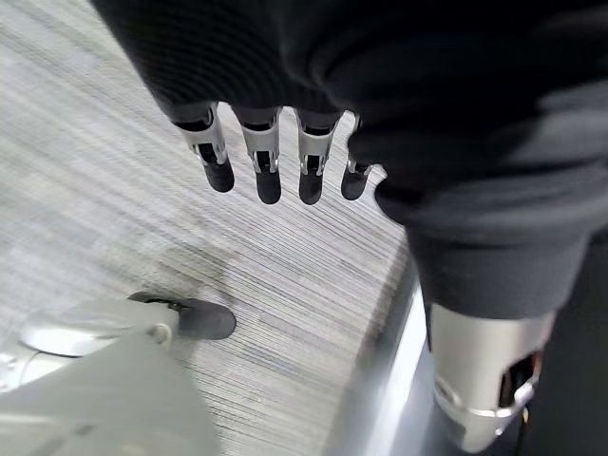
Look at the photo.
Now determine: the surface at column 182, row 112 or the surface at column 188, row 195, which is farther from the camera? surface at column 188, row 195
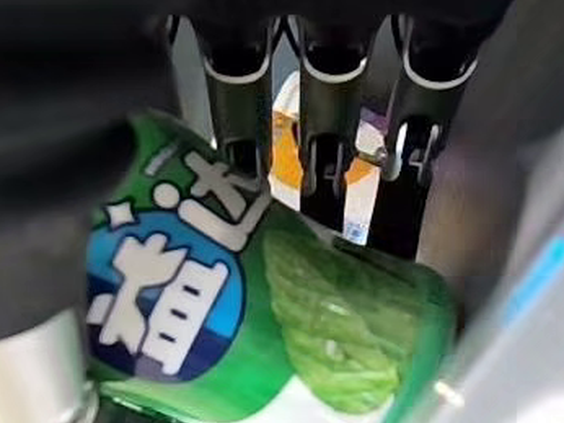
Now determine: the surface at column 519, row 67 or the surface at column 290, row 271, which is farther from the camera? surface at column 519, row 67
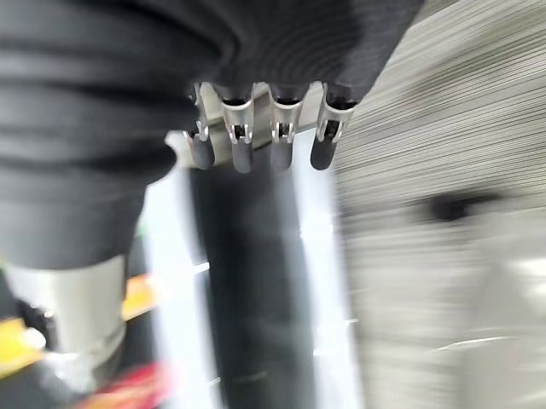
Now determine: the surface at column 53, row 252 or the surface at column 399, row 275, which is farther from the camera? surface at column 399, row 275
